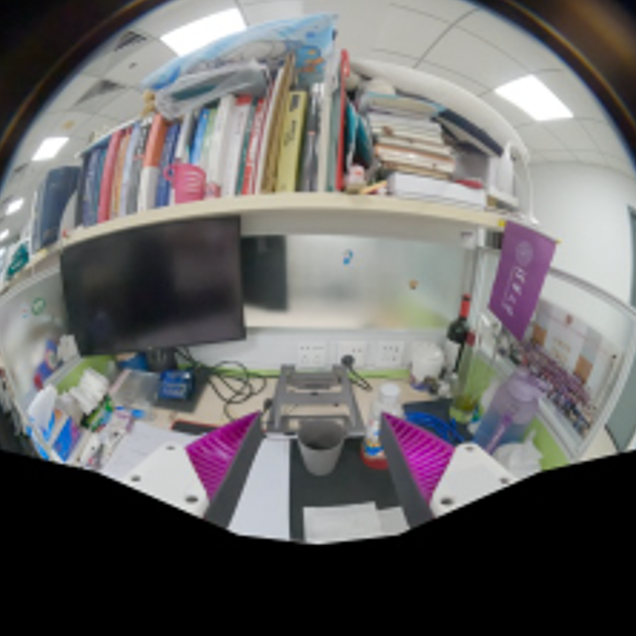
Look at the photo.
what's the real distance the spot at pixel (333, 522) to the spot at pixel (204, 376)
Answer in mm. 566
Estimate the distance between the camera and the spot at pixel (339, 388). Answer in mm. 686
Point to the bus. Not found
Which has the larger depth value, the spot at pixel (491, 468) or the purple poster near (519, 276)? purple poster near (519, 276)
